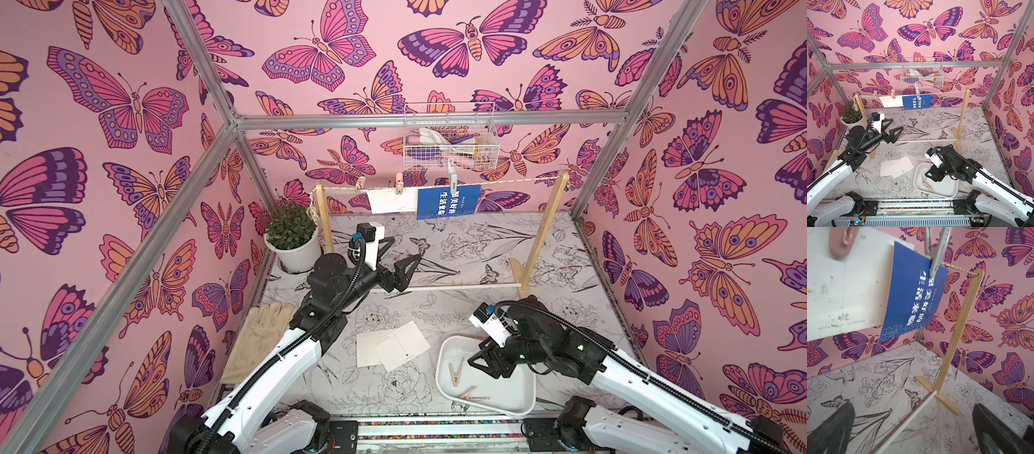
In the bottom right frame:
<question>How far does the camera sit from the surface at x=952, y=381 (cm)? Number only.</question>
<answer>65.9</answer>
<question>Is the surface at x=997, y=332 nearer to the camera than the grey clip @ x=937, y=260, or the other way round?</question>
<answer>grey clip @ x=937, y=260</answer>
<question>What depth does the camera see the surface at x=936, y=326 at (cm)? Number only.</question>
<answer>85.8</answer>
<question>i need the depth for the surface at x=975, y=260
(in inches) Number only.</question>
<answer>25.5</answer>
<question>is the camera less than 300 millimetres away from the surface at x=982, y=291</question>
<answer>No</answer>
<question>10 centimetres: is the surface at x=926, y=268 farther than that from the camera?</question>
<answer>Yes</answer>
